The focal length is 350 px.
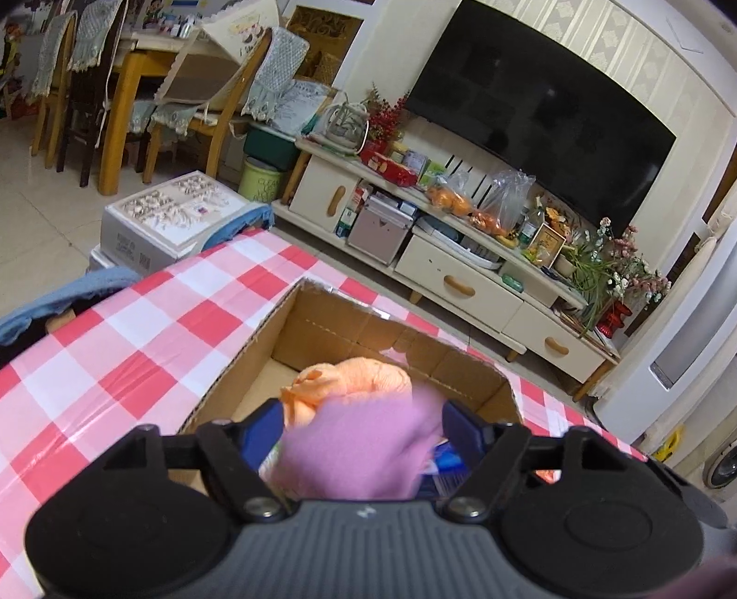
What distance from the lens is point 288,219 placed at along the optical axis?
4.492 ft

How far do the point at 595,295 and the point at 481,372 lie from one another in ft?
4.16

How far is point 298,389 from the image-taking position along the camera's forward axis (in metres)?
0.25

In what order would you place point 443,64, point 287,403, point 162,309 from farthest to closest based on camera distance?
point 443,64 > point 162,309 > point 287,403

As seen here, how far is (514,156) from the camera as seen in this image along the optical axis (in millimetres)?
1249

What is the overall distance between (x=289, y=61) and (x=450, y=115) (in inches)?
27.39

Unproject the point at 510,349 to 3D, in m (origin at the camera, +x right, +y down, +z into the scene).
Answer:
(0.627, 0.213, 1.427)

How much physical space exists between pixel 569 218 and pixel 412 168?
0.72 m

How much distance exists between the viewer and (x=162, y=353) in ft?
0.83

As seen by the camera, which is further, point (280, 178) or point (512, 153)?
point (280, 178)

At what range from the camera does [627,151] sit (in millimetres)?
1072

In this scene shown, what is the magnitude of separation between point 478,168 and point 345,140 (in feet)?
1.85

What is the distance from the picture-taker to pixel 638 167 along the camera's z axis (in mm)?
1077

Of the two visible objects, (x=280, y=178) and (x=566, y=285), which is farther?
(x=280, y=178)

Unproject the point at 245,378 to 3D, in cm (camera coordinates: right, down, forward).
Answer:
(-8.3, 5.3, 22.1)

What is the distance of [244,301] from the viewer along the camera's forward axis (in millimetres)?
356

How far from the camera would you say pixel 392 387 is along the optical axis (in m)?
0.25
